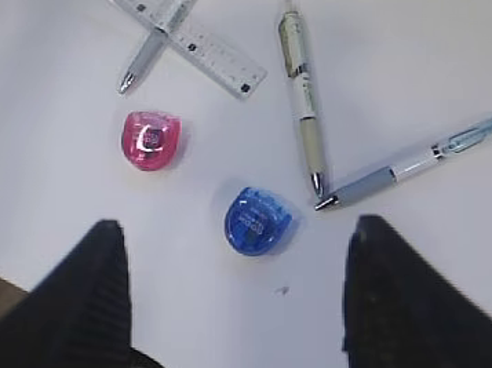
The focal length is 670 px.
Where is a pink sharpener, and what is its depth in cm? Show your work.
Location: (149, 141)
Opposite edges: (143, 170), (155, 112)
Size in pixels = √((155 - 143)² + (170 - 112)²) = 59 px
Physical size ≈ 4.2 cm
Distance from the camera = focal length · physical size / size in pixels = 670 · 4.2 / 59 = 47.7 cm
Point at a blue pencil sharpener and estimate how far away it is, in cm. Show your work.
Location: (257, 221)
Opposite edges: (236, 250), (274, 196)
Size in pixels = √((274 - 236)² + (250 - 196)²) = 66 px
Physical size ≈ 4.4 cm
Distance from the camera = focal length · physical size / size in pixels = 670 · 4.4 / 66 = 44.7 cm
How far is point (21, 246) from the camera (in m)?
0.47
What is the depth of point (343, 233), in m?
0.44
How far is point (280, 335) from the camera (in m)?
0.42
